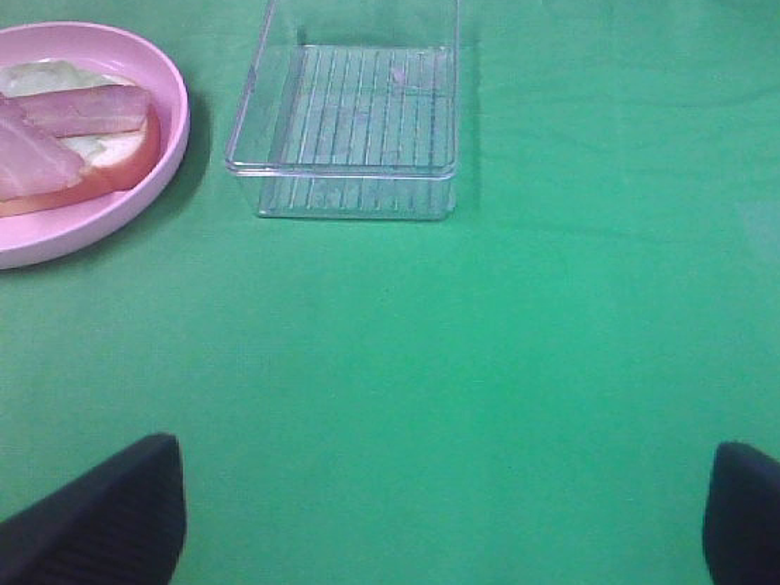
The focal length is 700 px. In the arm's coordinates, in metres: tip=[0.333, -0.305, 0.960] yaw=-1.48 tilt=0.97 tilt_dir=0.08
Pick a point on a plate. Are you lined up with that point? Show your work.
Plate: pixel (38, 236)
Going straight down, the gripper lands: below the image
Gap right in the image ≈ -0.229 m
Gap up in the image ≈ 0.228 m
Image right, in the arm's axes = (cos(yaw), sin(yaw)) = (cos(-1.48), sin(-1.48)) = (0.091, -0.996)
Image up, in the arm's axes = (-sin(yaw), cos(yaw)) = (0.996, 0.091)
Move = gap right × image right + gap up × image up = -0.229 × (0.091, -0.996) + 0.228 × (0.996, 0.091) = (0.206, 0.249) m
Goal = tip + move = (0.333, -0.305) + (0.206, 0.249) = (0.539, -0.056) m
Distance to move = √(0.206² + 0.249²) = 0.323 m
Lined up (within 0.02 m)? 0.323 ≥ 0.02, so no
